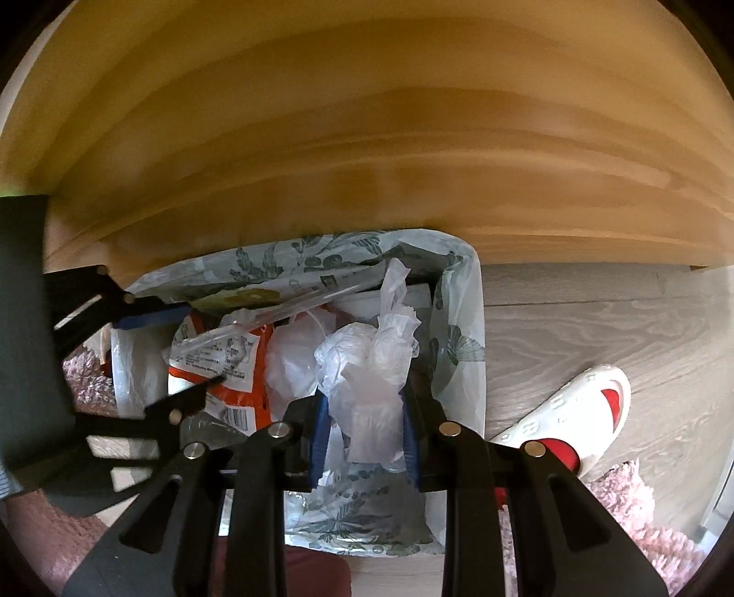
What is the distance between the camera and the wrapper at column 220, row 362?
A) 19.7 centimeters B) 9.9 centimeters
A

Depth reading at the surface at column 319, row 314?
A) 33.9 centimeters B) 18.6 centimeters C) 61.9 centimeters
B

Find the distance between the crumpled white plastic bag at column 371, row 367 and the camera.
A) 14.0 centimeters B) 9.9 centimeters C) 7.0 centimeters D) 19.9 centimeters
B

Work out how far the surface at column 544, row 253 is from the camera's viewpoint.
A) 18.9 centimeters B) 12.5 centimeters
A

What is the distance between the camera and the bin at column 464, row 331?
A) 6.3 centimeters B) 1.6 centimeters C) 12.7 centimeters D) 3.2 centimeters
C

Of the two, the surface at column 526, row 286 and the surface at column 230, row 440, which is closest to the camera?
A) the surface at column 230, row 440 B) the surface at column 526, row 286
A

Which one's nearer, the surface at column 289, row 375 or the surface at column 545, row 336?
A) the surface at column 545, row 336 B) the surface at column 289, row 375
B

